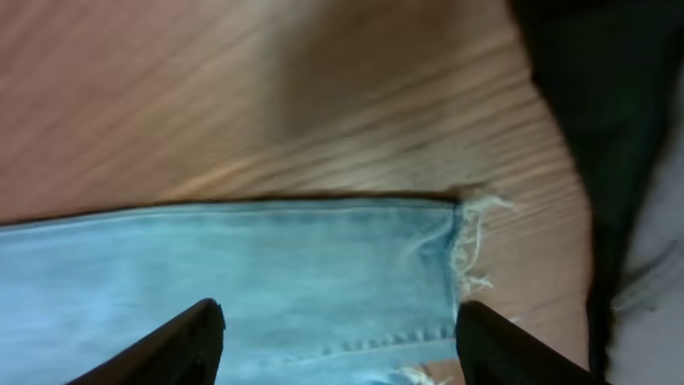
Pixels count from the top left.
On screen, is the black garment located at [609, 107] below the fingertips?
no
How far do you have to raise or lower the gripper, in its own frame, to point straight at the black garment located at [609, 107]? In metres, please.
up 0.047 m
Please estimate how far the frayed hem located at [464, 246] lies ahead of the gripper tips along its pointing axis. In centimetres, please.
about 9.6 cm
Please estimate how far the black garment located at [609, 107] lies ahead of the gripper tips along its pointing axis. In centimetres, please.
about 5.6 cm
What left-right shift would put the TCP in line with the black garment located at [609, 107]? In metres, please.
right 0.099 m
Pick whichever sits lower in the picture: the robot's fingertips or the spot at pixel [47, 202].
the robot's fingertips
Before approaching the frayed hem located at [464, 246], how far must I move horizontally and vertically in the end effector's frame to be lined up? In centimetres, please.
right 7.1 cm / down 4.0 cm
